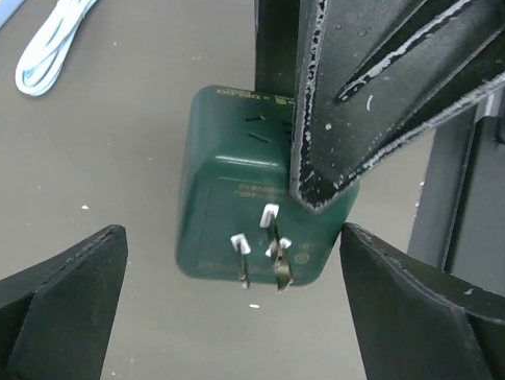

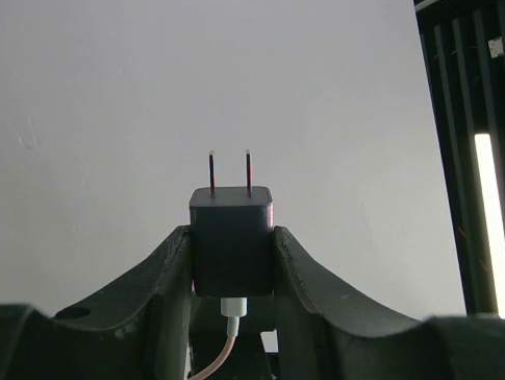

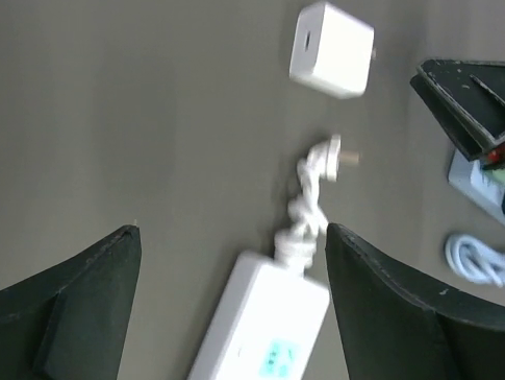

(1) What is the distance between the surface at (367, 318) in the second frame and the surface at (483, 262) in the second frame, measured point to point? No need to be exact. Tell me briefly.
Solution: Straight line: 284 centimeters.
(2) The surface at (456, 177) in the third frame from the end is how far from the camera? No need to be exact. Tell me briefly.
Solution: Roughly 39 centimeters from the viewpoint.
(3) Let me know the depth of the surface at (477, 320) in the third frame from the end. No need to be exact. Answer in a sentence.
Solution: It's roughly 7 centimeters from the lens.
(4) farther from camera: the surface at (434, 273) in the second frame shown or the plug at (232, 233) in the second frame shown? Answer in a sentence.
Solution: My answer is the surface at (434, 273) in the second frame shown.
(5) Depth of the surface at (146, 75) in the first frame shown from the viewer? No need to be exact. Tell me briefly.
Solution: 40 centimeters, roughly.
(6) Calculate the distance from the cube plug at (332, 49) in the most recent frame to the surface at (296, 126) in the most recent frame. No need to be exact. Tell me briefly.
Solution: Close to 6 centimeters.
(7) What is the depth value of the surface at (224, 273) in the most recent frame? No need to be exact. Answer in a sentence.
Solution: It's about 30 centimeters away.
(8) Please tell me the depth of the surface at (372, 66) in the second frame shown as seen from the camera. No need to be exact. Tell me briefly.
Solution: Depth: 82 centimeters.
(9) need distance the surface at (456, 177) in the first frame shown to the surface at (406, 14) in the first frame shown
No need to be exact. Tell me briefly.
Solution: Around 33 centimeters.
